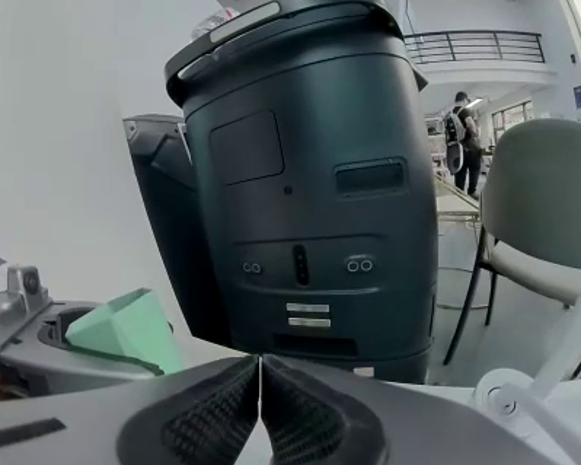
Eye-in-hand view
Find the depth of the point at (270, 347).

53.9 cm.

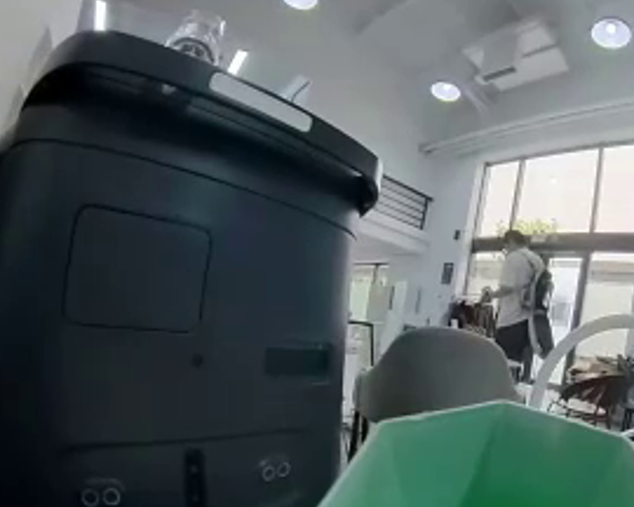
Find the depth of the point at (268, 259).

50.7 cm.

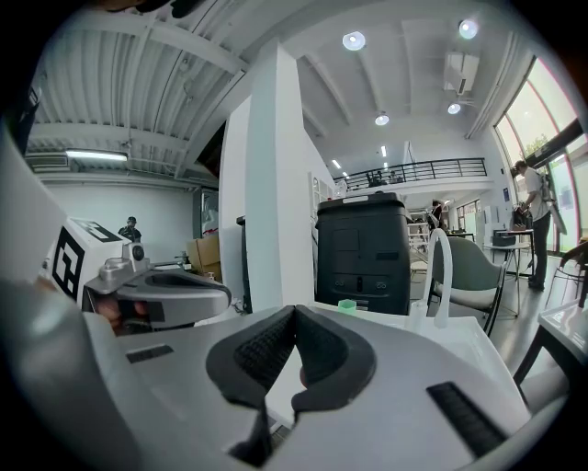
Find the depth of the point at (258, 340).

6.3 cm.

